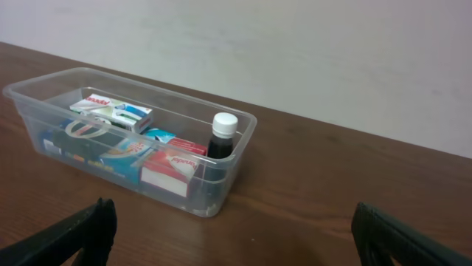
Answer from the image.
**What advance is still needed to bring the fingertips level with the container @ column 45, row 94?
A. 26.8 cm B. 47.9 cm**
A. 26.8 cm

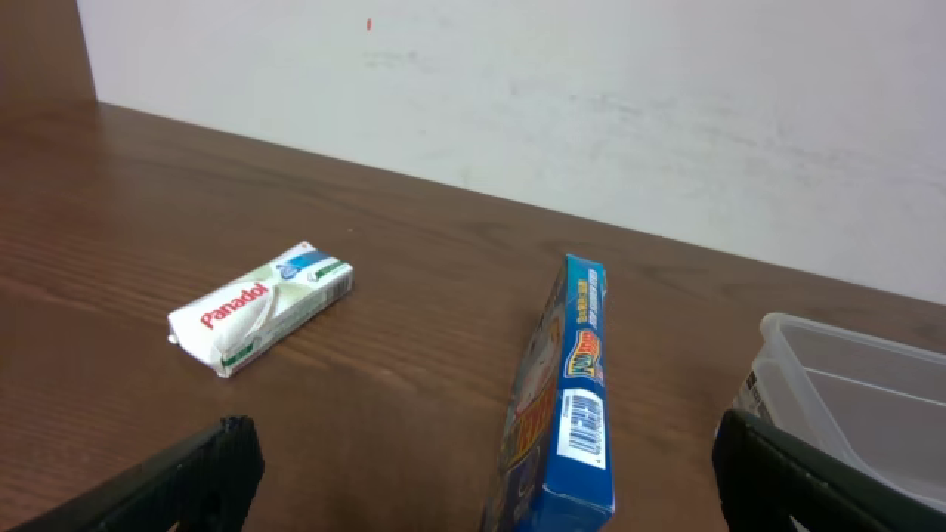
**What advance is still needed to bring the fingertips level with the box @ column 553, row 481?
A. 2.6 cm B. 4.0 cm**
B. 4.0 cm

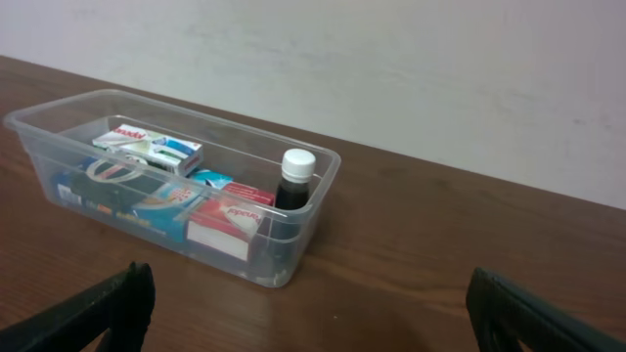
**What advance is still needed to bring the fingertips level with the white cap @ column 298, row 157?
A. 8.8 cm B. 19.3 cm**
B. 19.3 cm

